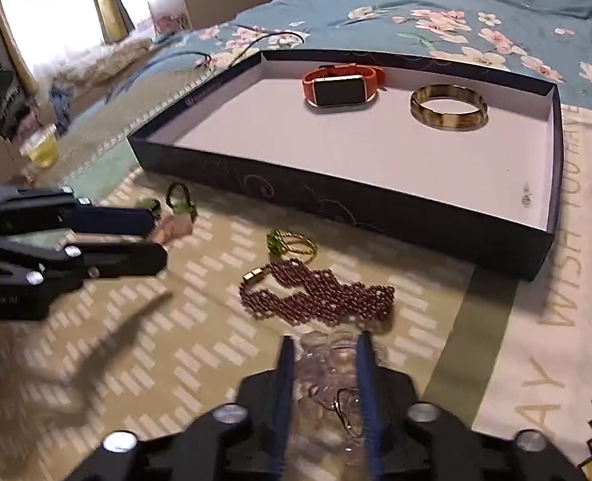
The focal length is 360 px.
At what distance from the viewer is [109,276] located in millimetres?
154

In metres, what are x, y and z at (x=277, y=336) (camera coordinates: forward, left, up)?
(0.152, 0.008, -0.041)

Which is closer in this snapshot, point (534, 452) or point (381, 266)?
point (534, 452)

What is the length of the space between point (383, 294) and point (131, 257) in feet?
0.390

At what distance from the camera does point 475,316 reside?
0.449 feet

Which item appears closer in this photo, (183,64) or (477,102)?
(477,102)

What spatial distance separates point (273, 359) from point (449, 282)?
0.278ft

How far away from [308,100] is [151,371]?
0.248 m

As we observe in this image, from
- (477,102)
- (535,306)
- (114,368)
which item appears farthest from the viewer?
(477,102)

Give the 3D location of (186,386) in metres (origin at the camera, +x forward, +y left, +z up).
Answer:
(0.143, 0.049, -0.062)

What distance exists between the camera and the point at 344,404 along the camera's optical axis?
123 millimetres

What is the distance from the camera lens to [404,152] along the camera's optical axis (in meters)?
0.223

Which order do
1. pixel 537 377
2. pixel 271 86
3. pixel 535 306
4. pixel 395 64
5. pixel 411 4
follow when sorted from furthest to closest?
pixel 411 4, pixel 271 86, pixel 395 64, pixel 535 306, pixel 537 377

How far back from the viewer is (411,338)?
137 mm

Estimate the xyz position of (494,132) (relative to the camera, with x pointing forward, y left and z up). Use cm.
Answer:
(22.3, -14.0, 8.0)

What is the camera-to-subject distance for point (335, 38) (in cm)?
58.0

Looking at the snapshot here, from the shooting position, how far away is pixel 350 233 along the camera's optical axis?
184 mm

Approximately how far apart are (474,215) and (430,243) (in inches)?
1.23

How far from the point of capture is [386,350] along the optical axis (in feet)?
0.447

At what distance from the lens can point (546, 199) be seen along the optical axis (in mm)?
168

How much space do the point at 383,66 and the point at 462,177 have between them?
0.507ft

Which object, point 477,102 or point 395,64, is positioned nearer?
point 477,102

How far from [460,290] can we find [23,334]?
0.259 metres
